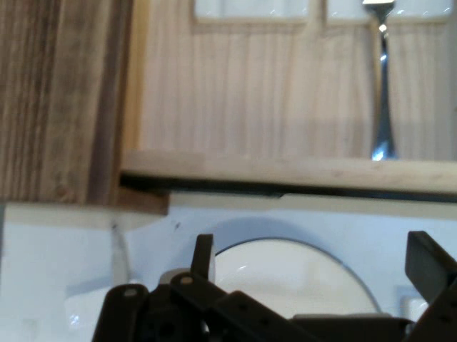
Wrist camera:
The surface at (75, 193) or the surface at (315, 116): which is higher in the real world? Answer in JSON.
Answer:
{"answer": "surface at (75, 193)"}
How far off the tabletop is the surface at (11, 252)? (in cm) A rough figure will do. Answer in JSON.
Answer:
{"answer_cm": 0}
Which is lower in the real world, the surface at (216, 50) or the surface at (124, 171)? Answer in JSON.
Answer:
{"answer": "surface at (216, 50)"}
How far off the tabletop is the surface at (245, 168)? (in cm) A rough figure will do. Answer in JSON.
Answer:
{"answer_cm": 12}
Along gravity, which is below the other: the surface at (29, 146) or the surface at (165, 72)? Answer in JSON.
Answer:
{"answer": "surface at (165, 72)"}
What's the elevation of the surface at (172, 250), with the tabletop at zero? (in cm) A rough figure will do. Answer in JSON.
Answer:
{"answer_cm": 0}
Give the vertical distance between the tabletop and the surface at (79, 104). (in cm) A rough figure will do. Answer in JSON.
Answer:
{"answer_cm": 14}
